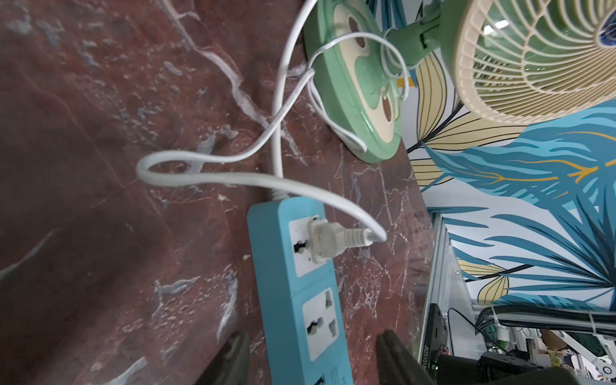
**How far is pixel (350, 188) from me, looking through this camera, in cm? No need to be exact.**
30 cm from the camera.

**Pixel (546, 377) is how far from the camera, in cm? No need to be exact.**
Depth: 15 cm.

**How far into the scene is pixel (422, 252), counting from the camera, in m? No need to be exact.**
Depth: 0.45 m.

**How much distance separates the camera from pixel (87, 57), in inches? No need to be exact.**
It's about 5 in away.

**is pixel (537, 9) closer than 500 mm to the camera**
yes

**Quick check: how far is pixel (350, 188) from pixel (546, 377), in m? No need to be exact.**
Looks like 0.20 m.

